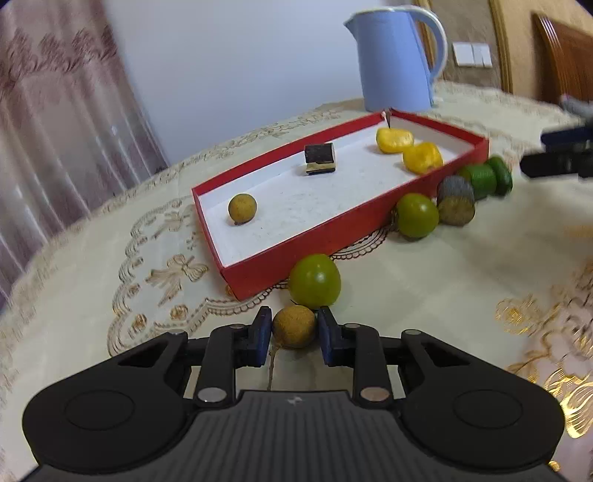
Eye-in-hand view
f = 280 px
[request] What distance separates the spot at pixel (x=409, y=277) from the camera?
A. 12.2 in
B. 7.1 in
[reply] B.
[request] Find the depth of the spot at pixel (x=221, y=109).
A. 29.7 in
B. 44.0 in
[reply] B.
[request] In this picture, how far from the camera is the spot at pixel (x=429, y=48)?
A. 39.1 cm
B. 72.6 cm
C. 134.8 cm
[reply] B.
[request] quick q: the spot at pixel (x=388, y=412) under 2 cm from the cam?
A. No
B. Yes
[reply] A.
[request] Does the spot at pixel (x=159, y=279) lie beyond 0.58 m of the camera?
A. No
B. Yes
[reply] A.
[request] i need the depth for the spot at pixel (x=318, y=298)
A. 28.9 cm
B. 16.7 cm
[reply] B.
